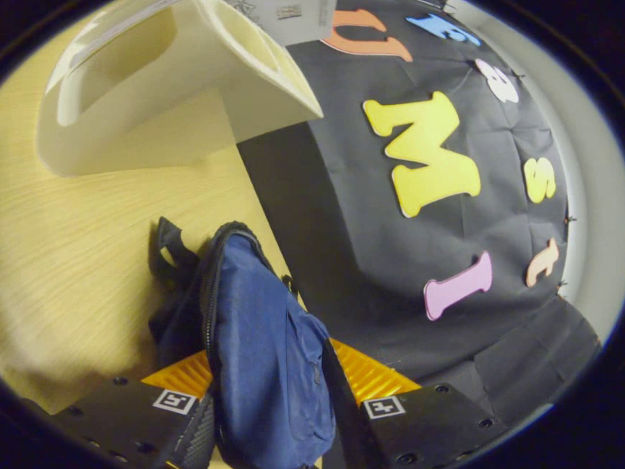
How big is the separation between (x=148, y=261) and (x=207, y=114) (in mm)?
146

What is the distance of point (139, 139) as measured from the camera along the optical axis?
0.351 ft

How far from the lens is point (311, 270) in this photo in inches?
25.06

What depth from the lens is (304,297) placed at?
2.192ft

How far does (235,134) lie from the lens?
20.9cm

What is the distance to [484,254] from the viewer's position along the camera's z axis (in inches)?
24.43

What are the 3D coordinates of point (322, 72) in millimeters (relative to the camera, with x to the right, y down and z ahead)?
(41, -475, 456)

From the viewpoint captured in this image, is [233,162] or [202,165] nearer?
[202,165]

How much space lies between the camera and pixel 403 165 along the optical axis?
0.557 m

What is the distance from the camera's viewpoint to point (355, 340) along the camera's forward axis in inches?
27.74

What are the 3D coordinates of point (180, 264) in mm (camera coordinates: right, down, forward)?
(-127, 32, 197)

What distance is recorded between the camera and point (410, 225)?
0.600 m

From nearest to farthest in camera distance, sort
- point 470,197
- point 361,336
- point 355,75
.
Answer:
1. point 355,75
2. point 470,197
3. point 361,336

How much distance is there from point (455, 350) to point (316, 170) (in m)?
0.947

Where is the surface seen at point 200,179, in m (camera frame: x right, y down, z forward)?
(-0.164, -0.095, 0.305)

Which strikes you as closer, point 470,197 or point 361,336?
point 470,197

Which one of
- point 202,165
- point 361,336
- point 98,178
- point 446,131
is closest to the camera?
point 98,178

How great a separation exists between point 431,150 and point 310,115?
0.490 metres

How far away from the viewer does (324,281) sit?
64.6 cm

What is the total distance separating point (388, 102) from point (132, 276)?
2.202 feet

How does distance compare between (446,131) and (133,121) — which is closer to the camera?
(133,121)

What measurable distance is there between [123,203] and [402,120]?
0.639 metres

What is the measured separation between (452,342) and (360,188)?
30.00 inches
